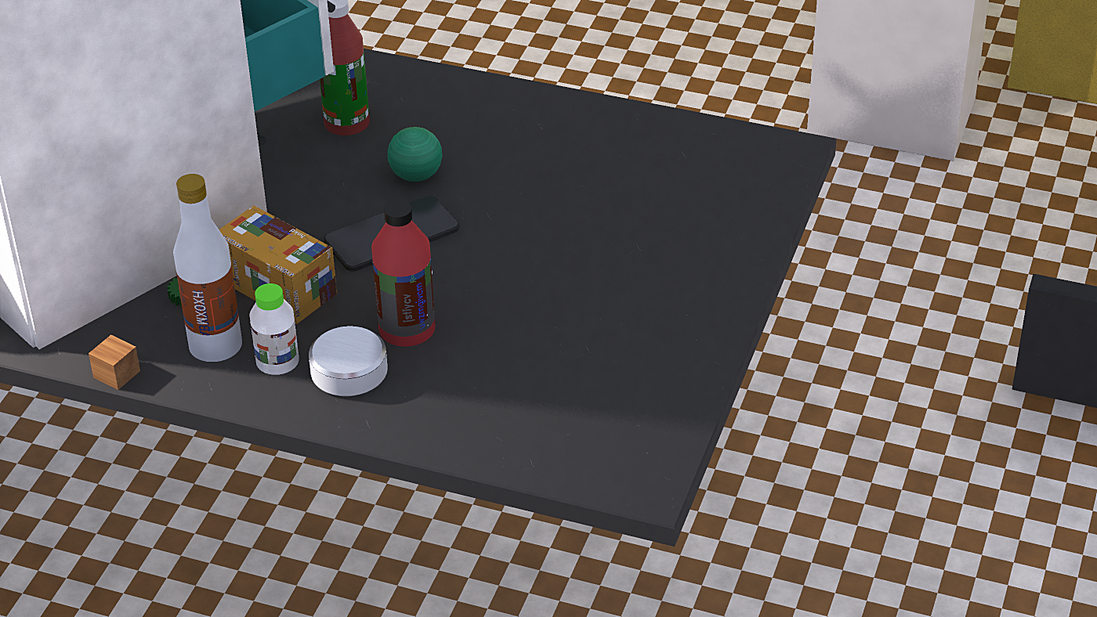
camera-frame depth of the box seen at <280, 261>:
2.50 m
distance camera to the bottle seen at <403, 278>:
2.43 m
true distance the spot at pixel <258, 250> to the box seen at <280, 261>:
0.03 m
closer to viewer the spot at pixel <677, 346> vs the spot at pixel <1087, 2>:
the spot at pixel <677, 346>
